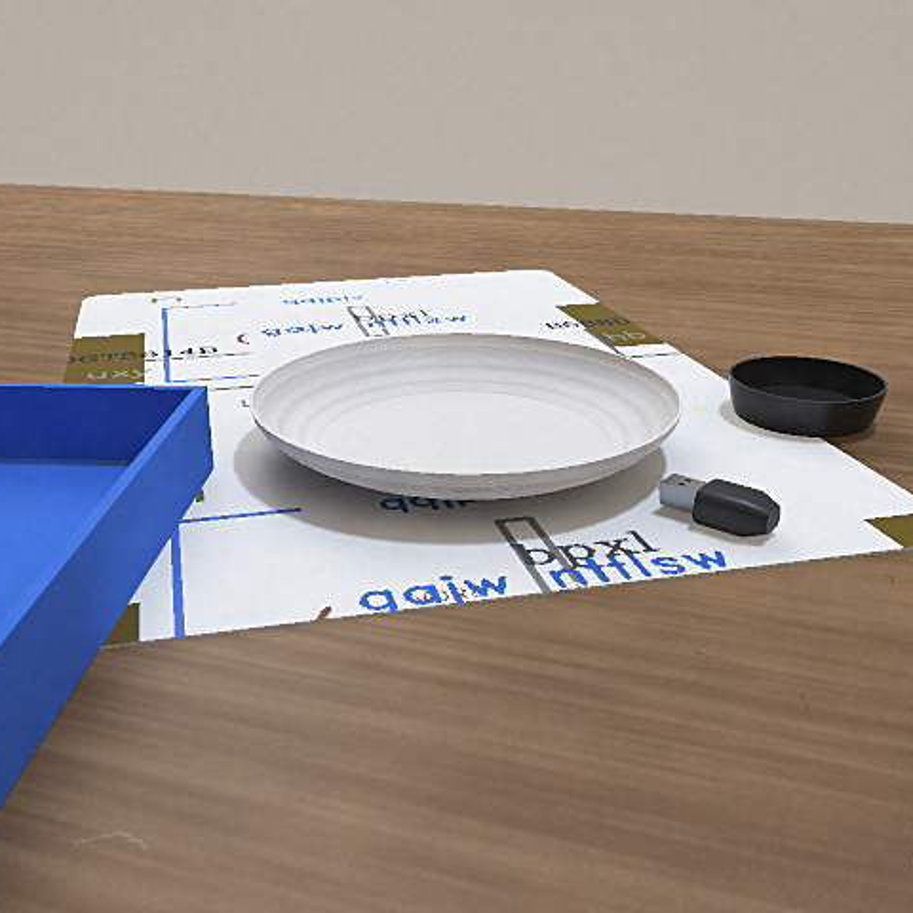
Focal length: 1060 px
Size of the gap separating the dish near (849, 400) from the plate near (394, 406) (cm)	2.9
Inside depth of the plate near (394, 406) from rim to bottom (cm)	1.7
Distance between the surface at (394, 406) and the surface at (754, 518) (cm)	14.2
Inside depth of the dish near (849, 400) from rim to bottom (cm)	1.1
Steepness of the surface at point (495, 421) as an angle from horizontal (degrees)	0
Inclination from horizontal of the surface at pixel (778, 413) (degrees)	77
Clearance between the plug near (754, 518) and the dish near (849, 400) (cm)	6.8
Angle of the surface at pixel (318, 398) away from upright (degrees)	60
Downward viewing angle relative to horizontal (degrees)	22
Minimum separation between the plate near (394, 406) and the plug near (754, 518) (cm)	0.9
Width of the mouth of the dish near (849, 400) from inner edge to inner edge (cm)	5.0
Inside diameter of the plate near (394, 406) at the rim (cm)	13.5
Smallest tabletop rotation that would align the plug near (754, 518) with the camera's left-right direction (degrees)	38
